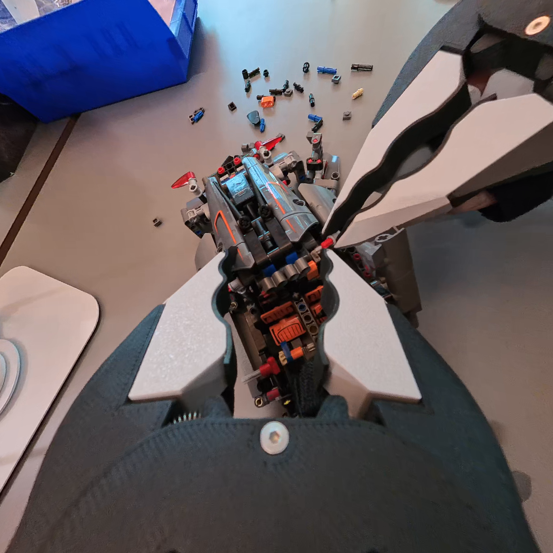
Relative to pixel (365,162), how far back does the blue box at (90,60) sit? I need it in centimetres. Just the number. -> 17.4
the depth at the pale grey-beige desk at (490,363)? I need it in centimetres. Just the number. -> 15.1
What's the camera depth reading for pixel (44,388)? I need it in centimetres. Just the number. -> 21.1
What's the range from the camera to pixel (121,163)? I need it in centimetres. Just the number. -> 30.7
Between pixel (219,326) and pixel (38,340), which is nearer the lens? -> pixel (219,326)
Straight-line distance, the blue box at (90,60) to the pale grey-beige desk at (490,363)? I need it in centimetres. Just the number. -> 53.5
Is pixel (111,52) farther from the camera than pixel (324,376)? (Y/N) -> Y
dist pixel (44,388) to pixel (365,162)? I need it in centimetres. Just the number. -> 32.1
